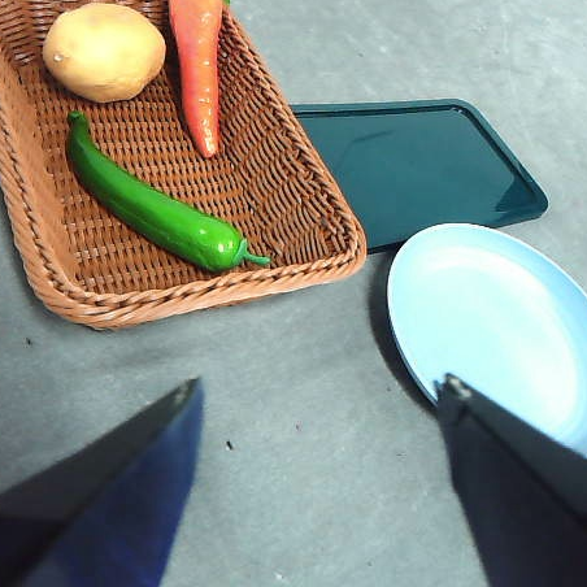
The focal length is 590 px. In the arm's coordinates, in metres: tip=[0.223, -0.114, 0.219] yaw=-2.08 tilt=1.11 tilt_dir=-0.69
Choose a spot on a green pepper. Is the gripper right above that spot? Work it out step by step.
Green pepper: at (157, 211)
Spot straight below the gripper: below the image
Error right in the image ≈ -0.052 m
Error up in the image ≈ 0.206 m
Image right, in the arm's axes = (cos(yaw), sin(yaw)) = (cos(-2.08), sin(-2.08)) = (-0.487, -0.873)
Image up, in the arm's axes = (-sin(yaw), cos(yaw)) = (0.873, -0.487)
Move = error right × image right + error up × image up = -0.052 × (-0.487, -0.873) + 0.206 × (0.873, -0.487) = (0.205, -0.055) m
Goal = tip + move = (0.223, -0.114) + (0.205, -0.055) = (0.428, -0.169) m
Distance to move = √(0.205² + (-0.055)²) = 0.212 m
Lined up (within 0.02 m)? 0.212 ≥ 0.02, so no
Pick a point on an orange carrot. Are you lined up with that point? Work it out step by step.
Orange carrot: at (196, 61)
Spot straight below the gripper: below the image
Error right in the image ≈ -0.051 m
Error up in the image ≈ 0.347 m
Image right, in the arm's axes = (cos(yaw), sin(yaw)) = (cos(-2.08), sin(-2.08)) = (-0.487, -0.873)
Image up, in the arm's axes = (-sin(yaw), cos(yaw)) = (0.873, -0.487)
Move = error right × image right + error up × image up = -0.051 × (-0.487, -0.873) + 0.347 × (0.873, -0.487) = (0.328, -0.124) m
Goal = tip + move = (0.223, -0.114) + (0.328, -0.124) = (0.551, -0.238) m
Distance to move = √(0.328² + (-0.124)²) = 0.351 m
Lined up (within 0.02 m)? 0.351 ≥ 0.02, so no
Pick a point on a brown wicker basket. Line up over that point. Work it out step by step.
Brown wicker basket: at (21, 217)
Spot straight below the gripper: below the image
Error right in the image ≈ -0.113 m
Error up in the image ≈ 0.158 m
Image right, in the arm's axes = (cos(yaw), sin(yaw)) = (cos(-2.08), sin(-2.08)) = (-0.487, -0.873)
Image up, in the arm's axes = (-sin(yaw), cos(yaw)) = (0.873, -0.487)
Move = error right × image right + error up × image up = -0.113 × (-0.487, -0.873) + 0.158 × (0.873, -0.487) = (0.193, 0.022) m
Goal = tip + move = (0.223, -0.114) + (0.193, 0.022) = (0.416, -0.092) m
Distance to move = √(0.193² + 0.022²) = 0.194 m
Lined up before moving (within 0.02 m)? 0.194 ≥ 0.02, so no
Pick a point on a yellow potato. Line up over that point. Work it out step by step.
Yellow potato: at (105, 52)
Spot straight below the gripper: below the image
Error right in the image ≈ -0.107 m
Error up in the image ≈ 0.310 m
Image right, in the arm's axes = (cos(yaw), sin(yaw)) = (cos(-2.08), sin(-2.08)) = (-0.487, -0.873)
Image up, in the arm's axes = (-sin(yaw), cos(yaw)) = (0.873, -0.487)
Move = error right × image right + error up × image up = -0.107 × (-0.487, -0.873) + 0.310 × (0.873, -0.487) = (0.323, -0.058) m
Goal = tip + move = (0.223, -0.114) + (0.323, -0.058) = (0.546, -0.172) m
Distance to move = √(0.323² + (-0.058)²) = 0.328 m
Lined up before moving (within 0.02 m)? 0.328 ≥ 0.02, so no
